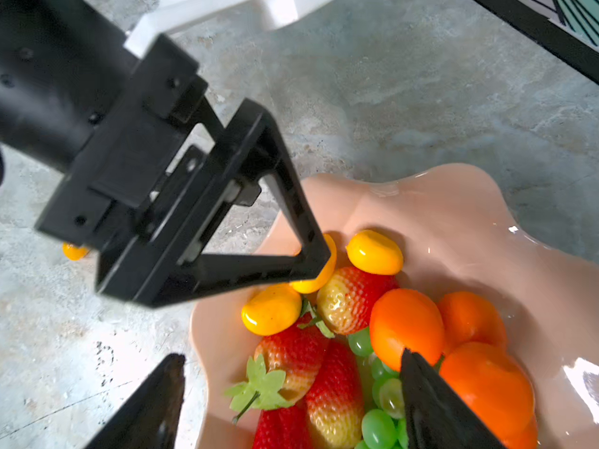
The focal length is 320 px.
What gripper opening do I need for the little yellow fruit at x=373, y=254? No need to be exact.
24 mm
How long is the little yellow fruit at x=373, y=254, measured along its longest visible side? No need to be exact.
35 mm
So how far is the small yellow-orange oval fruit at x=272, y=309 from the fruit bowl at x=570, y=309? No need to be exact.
166 mm
